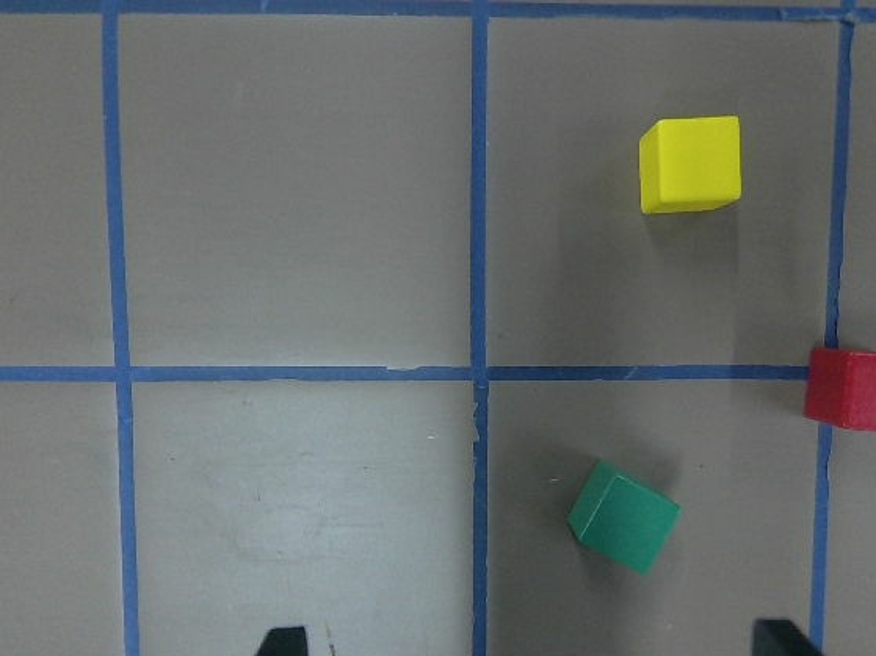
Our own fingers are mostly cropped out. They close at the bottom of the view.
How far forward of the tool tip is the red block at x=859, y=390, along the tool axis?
11.7 in

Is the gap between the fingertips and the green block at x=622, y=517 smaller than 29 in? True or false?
true

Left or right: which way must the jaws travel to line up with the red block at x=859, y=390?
right

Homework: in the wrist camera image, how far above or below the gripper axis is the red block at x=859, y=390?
0.7 in up

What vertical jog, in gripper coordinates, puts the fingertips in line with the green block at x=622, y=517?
2.4 in down

